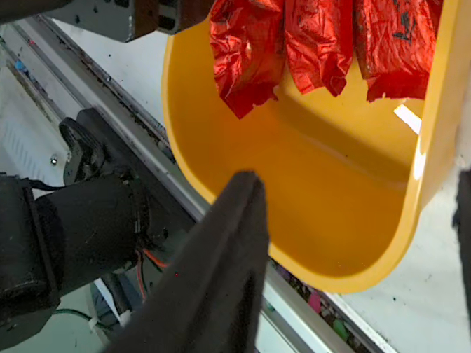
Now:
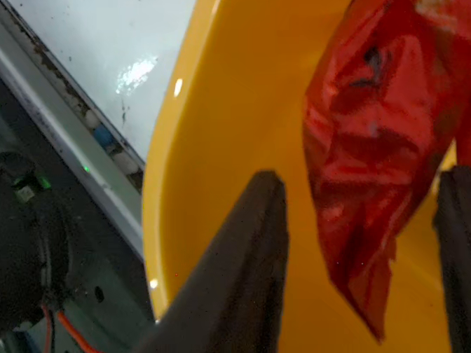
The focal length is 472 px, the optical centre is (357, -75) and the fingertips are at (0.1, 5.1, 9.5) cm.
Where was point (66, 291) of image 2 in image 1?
[148, 239]
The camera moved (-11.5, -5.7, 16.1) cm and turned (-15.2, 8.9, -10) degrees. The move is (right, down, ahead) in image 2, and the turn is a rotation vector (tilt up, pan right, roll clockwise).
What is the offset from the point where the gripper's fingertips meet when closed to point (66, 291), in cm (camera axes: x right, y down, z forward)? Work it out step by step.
Match in image 1: (148, 239)
Lens distortion: small
Corrected for the turn = (148, 239) rotated by (15.2, -8.9, 10) degrees = (45, 58)
Disparity in y = 58 - 291 = -233 px
Pixels from centre = 58 - (-75) = 133 px
Depth = (focal length * move down - pixels from centre * move ahead) / disparity = (472 * (-5.7) - 133 * 16.1) / (-233) = (-2690.4 - 2141.3) / (-233) = -4831.7 / (-233) = 20.7 cm
Right of the camera: about -12.8 cm
Down from the camera: about 15.1 cm
From the fingertips = (right, down, depth) - fingertips = (-12.8, 15.1, 20.7) - (0.1, 5.1, 9.5) = (-12.9, 10.0, 11.2) cm
Between the fingers? no
